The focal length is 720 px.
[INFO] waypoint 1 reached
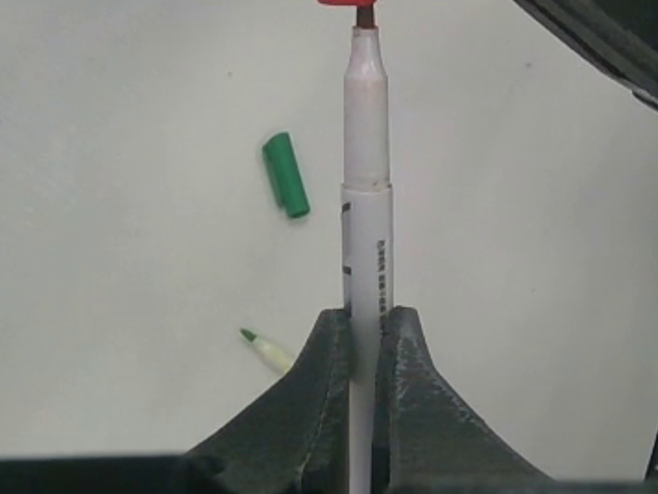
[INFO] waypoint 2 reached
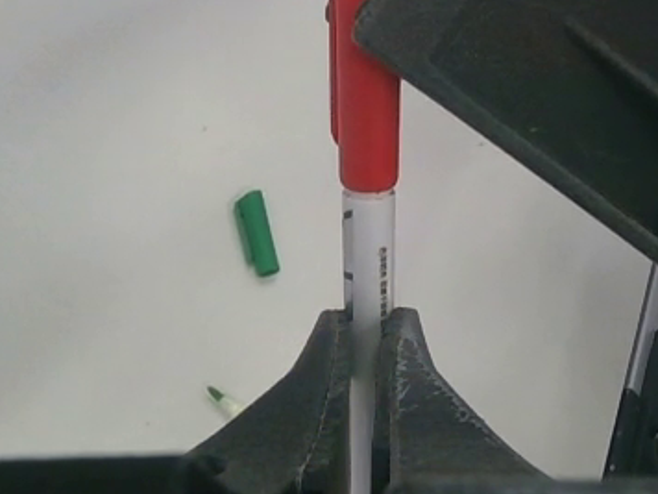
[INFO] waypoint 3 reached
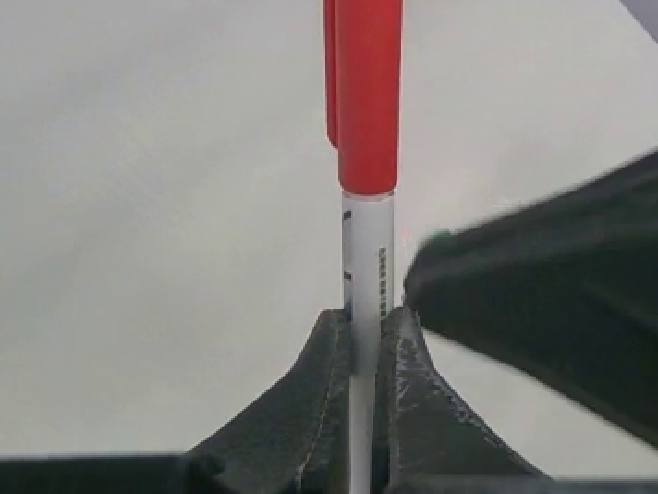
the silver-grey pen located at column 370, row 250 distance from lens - 0.137 m
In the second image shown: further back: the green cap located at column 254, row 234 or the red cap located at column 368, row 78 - the green cap
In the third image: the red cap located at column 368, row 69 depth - 0.121 m
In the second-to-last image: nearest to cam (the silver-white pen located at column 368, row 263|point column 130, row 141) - the silver-white pen located at column 368, row 263
